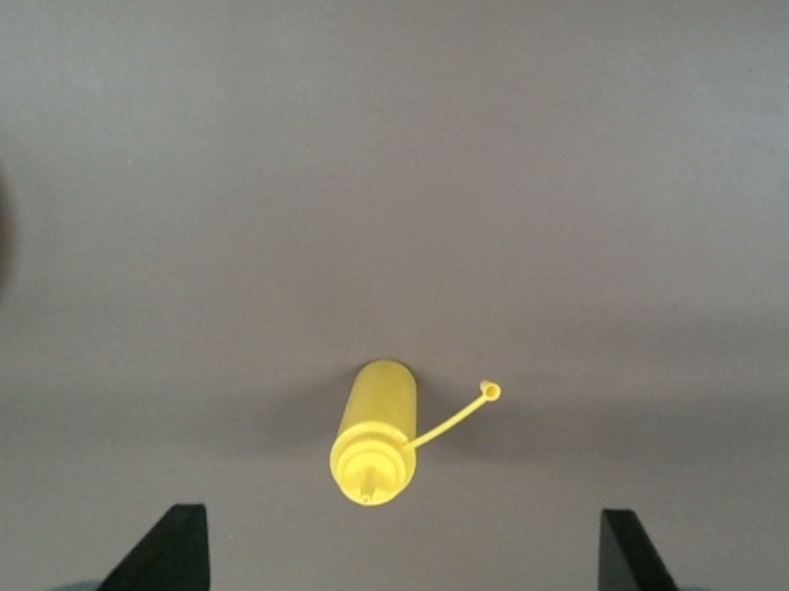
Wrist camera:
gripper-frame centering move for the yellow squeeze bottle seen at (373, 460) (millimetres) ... 30 to the left, then 57 down
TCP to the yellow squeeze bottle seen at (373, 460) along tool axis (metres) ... 0.19
